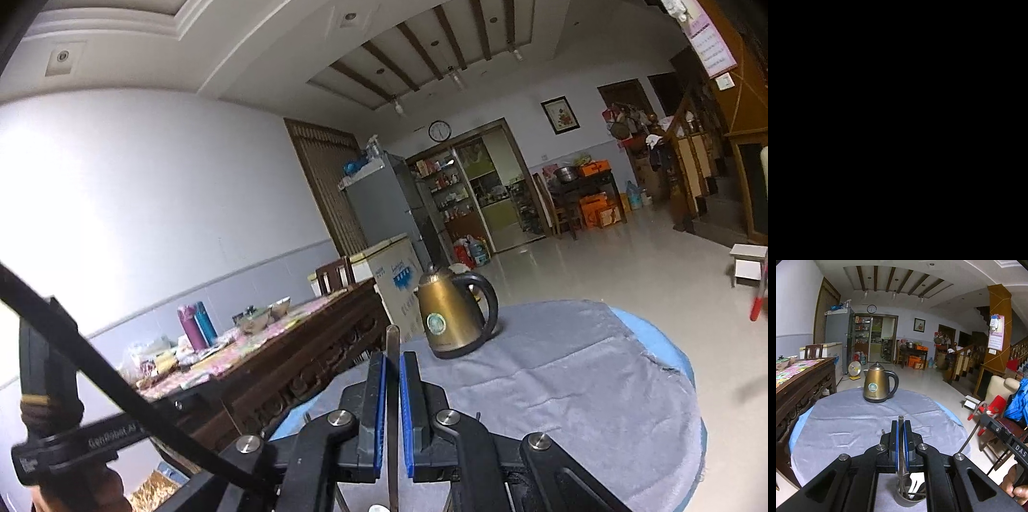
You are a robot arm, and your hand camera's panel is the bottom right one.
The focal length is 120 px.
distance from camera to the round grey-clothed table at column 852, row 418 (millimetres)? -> 538 millimetres.
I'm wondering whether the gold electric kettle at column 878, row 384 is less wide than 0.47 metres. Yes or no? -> Yes.
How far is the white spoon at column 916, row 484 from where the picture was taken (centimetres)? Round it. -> 22 centimetres.
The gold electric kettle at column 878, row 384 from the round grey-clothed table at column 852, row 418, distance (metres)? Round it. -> 0.24 metres.
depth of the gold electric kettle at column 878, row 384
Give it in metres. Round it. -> 0.67 metres.
